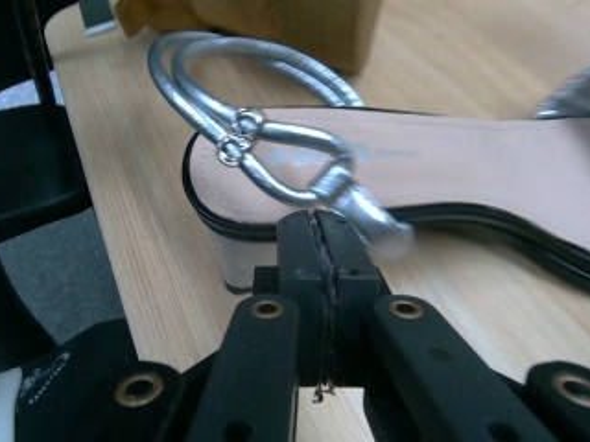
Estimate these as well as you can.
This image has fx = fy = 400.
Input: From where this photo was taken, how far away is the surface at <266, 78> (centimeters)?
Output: About 23.8 cm.
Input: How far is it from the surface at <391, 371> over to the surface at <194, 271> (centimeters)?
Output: About 12.5 cm.
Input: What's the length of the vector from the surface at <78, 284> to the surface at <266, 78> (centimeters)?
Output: About 78.4 cm.
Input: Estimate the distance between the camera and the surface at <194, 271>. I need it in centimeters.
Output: About 17.3 cm.
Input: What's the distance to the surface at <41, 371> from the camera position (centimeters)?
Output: About 22.8 cm.
